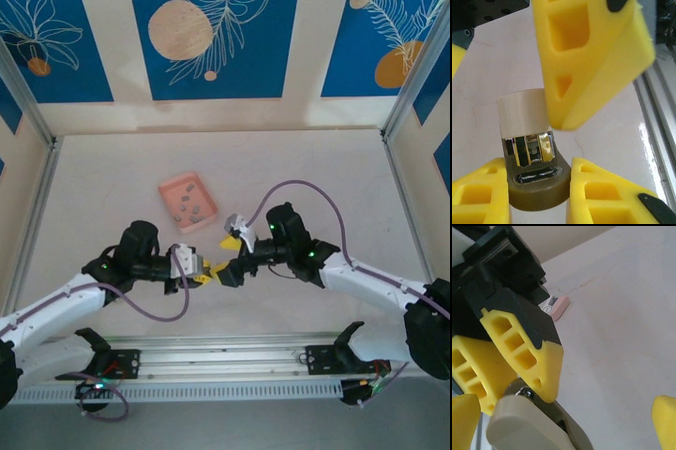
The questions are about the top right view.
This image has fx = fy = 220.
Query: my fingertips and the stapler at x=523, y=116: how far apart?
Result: 34 mm
